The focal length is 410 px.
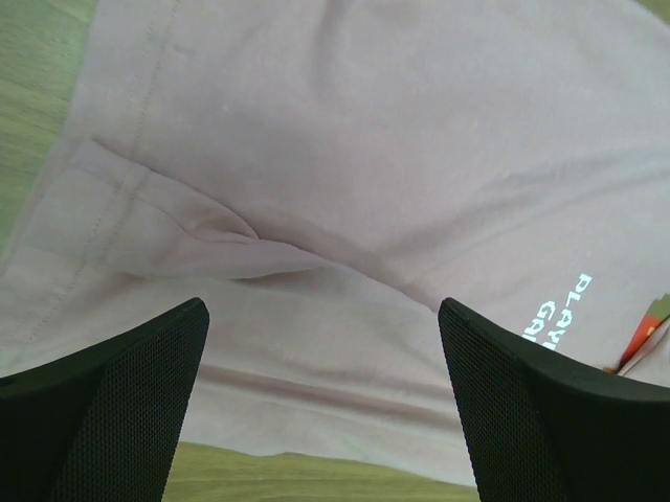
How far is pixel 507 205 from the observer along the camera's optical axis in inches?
9.50

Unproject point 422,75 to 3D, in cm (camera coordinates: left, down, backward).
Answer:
(-4.2, -9.0, -20.4)

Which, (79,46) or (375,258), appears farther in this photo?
(375,258)

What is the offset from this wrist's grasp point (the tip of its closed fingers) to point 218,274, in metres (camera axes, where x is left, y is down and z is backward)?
(0.053, -0.010, -0.054)

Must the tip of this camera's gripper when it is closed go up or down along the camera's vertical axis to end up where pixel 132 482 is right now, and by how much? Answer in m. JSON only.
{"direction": "down", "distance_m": 0.035}

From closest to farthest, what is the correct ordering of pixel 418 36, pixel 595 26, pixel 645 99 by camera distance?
pixel 418 36, pixel 595 26, pixel 645 99

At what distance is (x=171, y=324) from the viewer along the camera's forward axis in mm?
117

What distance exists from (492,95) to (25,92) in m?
0.215

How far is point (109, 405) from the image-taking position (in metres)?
0.086

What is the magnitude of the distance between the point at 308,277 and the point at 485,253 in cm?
10.9

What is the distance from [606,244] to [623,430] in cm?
26.6

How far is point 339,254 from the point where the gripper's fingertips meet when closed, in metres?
0.073

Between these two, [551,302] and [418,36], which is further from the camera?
[551,302]

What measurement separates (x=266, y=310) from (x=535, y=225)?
0.559ft

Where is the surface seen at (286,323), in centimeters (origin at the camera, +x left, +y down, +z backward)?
(2.8, 3.6, -22.1)

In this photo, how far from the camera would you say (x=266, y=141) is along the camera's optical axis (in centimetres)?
19.2

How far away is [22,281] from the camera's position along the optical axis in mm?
179

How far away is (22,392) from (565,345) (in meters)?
0.311

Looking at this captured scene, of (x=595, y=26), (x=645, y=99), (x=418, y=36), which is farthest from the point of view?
(x=645, y=99)

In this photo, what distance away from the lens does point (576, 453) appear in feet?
0.208

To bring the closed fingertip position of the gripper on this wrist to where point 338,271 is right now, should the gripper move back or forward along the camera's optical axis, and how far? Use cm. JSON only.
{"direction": "forward", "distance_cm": 7.2}

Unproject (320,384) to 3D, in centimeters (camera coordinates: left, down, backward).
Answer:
(1.0, 7.5, -23.9)

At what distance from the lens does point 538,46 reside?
0.218 m

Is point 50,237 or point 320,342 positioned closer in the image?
point 50,237

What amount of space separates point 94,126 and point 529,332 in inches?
10.82

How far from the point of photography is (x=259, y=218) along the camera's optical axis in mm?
201

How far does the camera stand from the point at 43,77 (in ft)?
0.526
